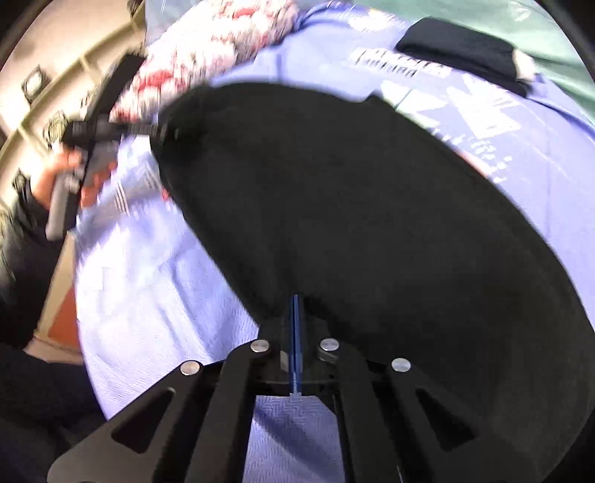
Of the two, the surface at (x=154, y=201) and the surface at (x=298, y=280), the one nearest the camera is the surface at (x=298, y=280).
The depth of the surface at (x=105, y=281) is 17 centimetres.
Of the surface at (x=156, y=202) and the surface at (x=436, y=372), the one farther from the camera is the surface at (x=156, y=202).
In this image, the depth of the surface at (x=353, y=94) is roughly 23 centimetres.
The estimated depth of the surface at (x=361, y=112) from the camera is 19 centimetres.
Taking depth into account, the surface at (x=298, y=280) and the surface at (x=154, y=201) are 19 centimetres apart.
